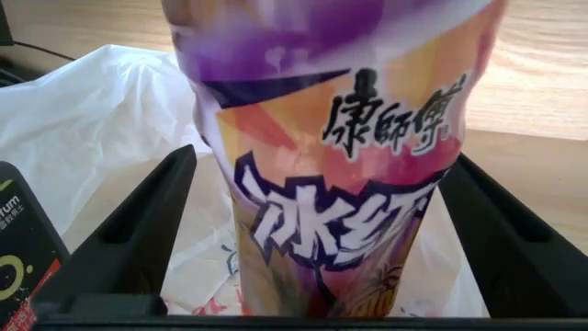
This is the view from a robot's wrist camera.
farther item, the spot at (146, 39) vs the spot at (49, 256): The spot at (146, 39)
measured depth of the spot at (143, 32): 36.6 centimeters
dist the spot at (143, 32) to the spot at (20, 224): 30.8 centimeters
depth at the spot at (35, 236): 13.8 centimeters
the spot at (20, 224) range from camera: 13.2 centimeters
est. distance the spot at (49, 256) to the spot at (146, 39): 30.9 centimeters
